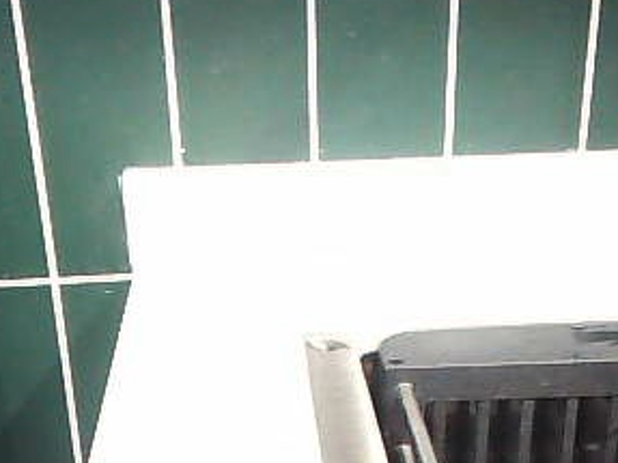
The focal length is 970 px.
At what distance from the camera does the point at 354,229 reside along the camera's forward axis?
0.569 meters

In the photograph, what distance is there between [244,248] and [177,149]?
2.68 inches

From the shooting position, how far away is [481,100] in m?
0.560

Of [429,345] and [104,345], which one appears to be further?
[104,345]

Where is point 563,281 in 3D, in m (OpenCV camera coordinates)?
(0.139, 0.027, 0.536)

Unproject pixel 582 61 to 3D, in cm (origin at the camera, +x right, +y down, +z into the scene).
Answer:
(15.2, -9.4, 55.7)

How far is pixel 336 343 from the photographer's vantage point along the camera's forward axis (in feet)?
1.493

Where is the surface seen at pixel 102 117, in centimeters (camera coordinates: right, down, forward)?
(-11.4, -6.2, 54.4)

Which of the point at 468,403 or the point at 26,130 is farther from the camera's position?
the point at 26,130

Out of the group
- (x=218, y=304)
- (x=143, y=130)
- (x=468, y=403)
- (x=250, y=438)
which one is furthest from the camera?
(x=143, y=130)

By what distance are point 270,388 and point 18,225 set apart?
0.715ft

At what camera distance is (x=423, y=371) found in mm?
426

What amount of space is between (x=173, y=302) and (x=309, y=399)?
13.1 centimetres

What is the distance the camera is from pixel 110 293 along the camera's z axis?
0.572 m

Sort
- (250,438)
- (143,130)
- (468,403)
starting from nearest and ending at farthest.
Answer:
(250,438) → (468,403) → (143,130)

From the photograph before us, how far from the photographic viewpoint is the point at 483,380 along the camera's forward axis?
1.406 feet

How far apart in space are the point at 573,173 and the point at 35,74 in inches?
12.04

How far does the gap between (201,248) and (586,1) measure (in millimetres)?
252

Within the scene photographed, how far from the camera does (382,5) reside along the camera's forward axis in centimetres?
54.0

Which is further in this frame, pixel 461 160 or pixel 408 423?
pixel 461 160

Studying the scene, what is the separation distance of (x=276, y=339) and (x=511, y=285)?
0.143m

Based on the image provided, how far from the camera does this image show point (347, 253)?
57.1 centimetres

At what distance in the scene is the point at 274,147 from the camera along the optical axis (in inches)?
22.03
